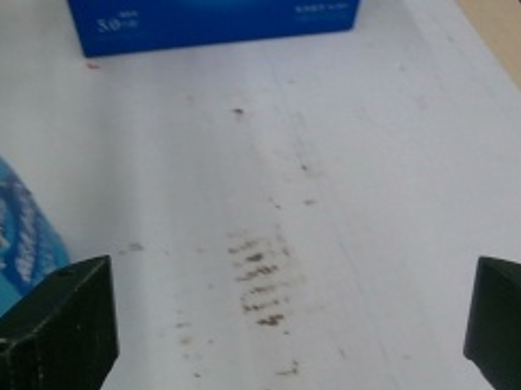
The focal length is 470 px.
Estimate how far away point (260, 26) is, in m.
0.41
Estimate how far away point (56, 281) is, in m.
0.09
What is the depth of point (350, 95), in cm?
39.2
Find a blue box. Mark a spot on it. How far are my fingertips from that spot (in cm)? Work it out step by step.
Where the fingertips would meet: at (284, 283), depth ≈ 11.2 cm
Blue box: at (121, 26), depth ≈ 38.2 cm
Forward = object depth - fingertip depth = 38.2 - 11.2 = 27.0 cm
Right of the fingertips ≈ -11.3 cm
Down from the fingertips ≈ -19.6 cm
Total distance = √(forward² + right² + down²) = √(27.0² + (-11.3)² + (-19.6)²) = 35.2 cm
